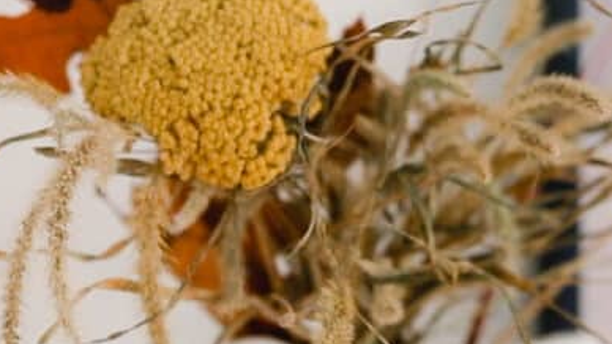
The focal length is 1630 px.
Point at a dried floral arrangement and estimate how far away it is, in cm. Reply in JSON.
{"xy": [349, 144], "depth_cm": 68.0}
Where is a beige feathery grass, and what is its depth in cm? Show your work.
Pixel: (62, 210)
Edges: (62, 332), (100, 120)
Span in the image = √((100 - 62)² + (332 - 120)²) = 215 px
True span ≈ 7.0 cm
Depth = focal length × true span / span in the image = 1630 × 7.0 / 215 = 53.1 cm
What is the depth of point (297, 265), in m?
0.673
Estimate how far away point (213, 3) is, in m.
0.592
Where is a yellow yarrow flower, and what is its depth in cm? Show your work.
Pixel: (213, 70)
Edges: (87, 92), (325, 49)
Span in the image = √((325 - 87)² + (92 - 49)²) = 242 px
True span ≈ 8.7 cm
Depth = focal length × true span / span in the image = 1630 × 8.7 / 242 = 58.6 cm
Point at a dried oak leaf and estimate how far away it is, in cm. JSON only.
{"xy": [49, 29], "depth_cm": 62.8}
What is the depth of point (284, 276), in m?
0.698
